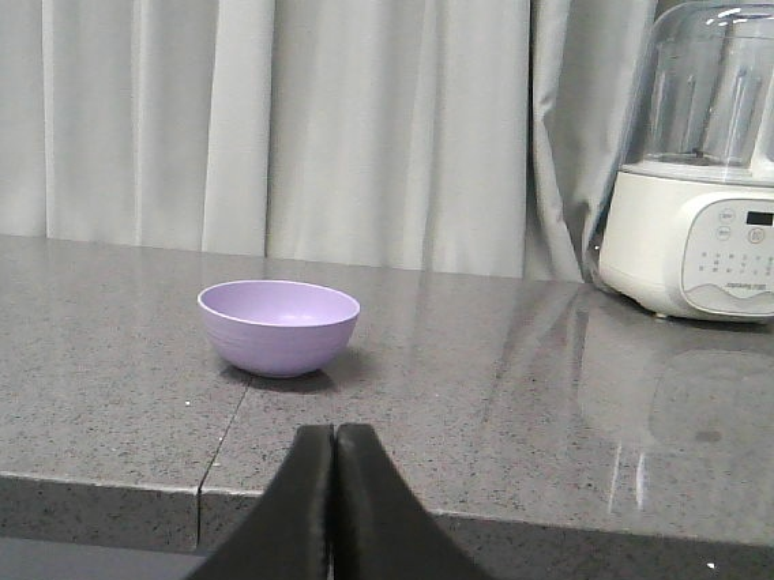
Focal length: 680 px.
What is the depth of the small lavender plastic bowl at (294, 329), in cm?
53.1
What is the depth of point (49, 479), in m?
0.39
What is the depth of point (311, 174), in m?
1.00
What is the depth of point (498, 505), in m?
0.40
